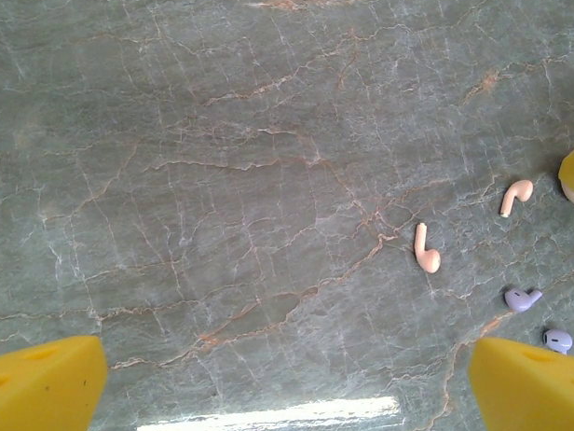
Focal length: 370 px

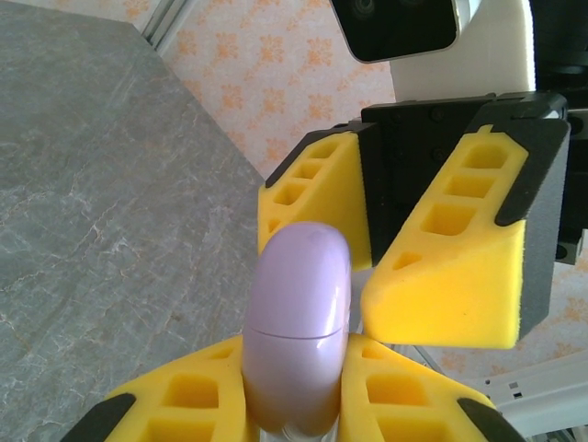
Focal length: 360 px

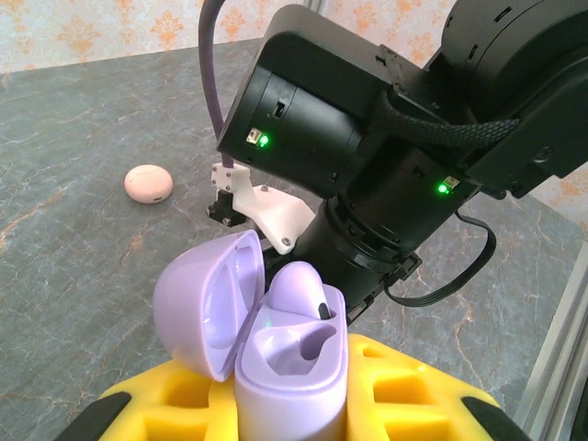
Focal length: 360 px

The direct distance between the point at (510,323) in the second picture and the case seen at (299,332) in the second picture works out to two inches.
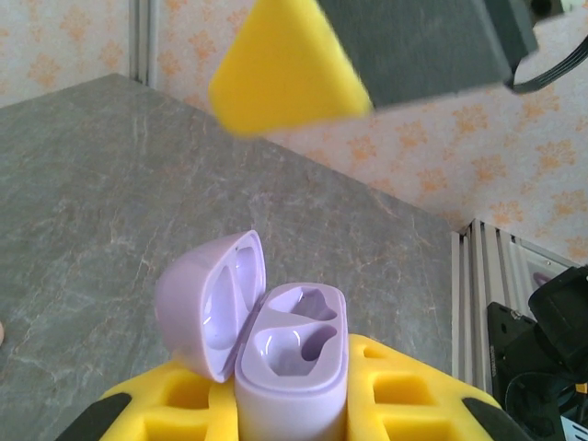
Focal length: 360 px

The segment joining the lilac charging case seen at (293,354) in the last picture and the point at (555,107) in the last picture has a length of twenty-five inches.
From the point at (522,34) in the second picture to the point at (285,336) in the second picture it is five inches.
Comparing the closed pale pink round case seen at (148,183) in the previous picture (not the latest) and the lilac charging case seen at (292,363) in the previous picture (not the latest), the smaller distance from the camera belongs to the lilac charging case.
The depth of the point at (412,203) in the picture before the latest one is seven inches.
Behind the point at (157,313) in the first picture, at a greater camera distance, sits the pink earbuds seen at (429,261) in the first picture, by two inches.
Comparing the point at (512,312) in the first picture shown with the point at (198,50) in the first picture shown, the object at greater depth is the point at (512,312) in the first picture shown.
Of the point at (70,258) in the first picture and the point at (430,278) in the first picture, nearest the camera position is the point at (70,258) in the first picture.
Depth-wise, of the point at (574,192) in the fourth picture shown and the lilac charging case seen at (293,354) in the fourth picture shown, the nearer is the lilac charging case seen at (293,354) in the fourth picture shown.
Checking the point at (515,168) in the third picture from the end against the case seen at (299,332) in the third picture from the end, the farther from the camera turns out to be the point at (515,168) in the third picture from the end.
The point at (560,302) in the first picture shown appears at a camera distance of eleven inches.
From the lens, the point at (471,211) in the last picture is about twenty-seven inches away.
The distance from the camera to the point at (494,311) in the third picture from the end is three inches.
